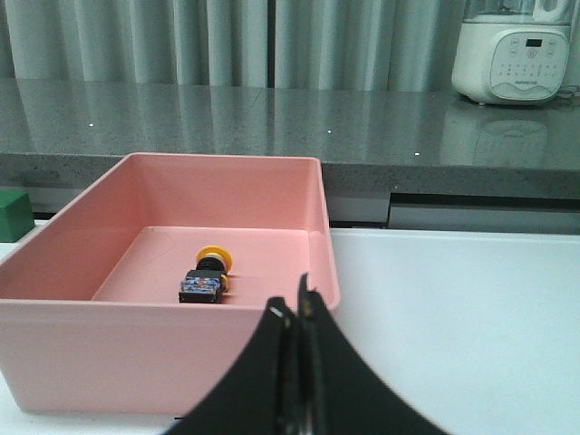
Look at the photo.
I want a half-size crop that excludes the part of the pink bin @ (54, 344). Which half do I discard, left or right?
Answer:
left
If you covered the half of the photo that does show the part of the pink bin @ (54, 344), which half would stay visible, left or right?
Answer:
right
